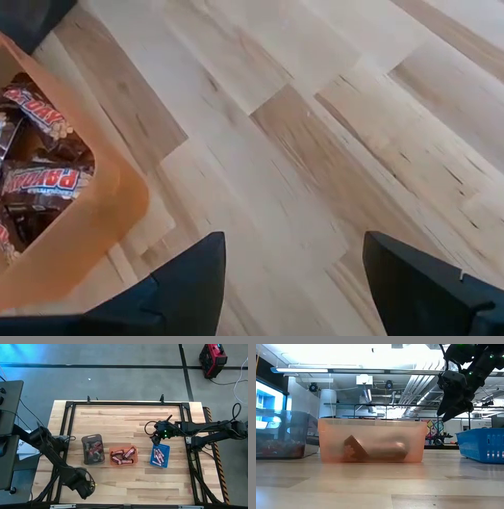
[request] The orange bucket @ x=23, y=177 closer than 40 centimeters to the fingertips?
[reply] yes
